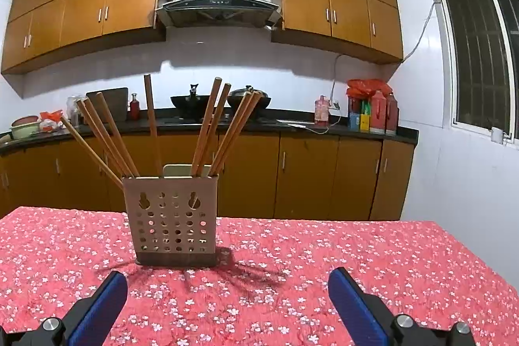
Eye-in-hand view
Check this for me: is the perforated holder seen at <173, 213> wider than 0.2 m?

no

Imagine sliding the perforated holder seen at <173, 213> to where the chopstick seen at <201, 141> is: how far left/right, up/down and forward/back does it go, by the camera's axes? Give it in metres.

0.04 m to the right / 0.09 m up / 0.05 m back

